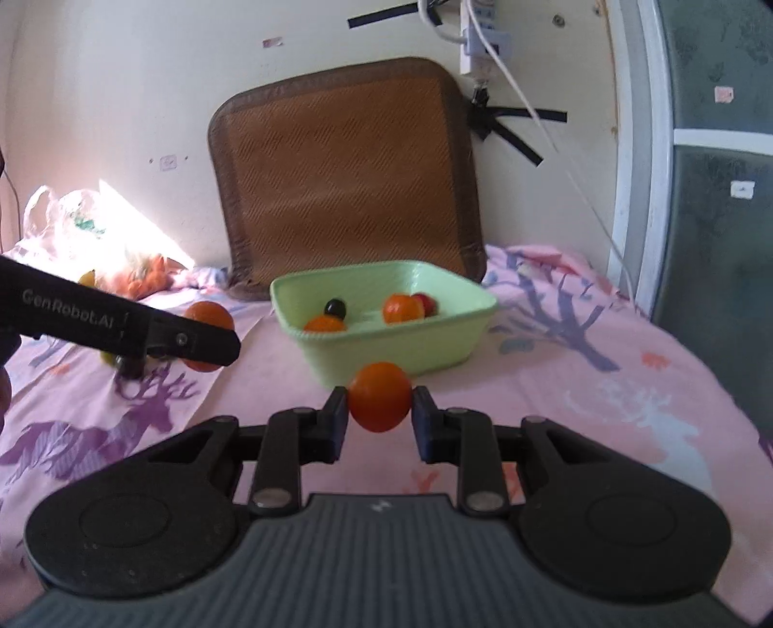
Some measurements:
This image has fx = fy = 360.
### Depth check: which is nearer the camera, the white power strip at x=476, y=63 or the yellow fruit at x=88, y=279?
the white power strip

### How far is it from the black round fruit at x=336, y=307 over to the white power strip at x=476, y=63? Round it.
38 centimetres

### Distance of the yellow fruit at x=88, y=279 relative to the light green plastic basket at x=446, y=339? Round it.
58 centimetres

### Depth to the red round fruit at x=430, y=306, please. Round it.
36 centimetres

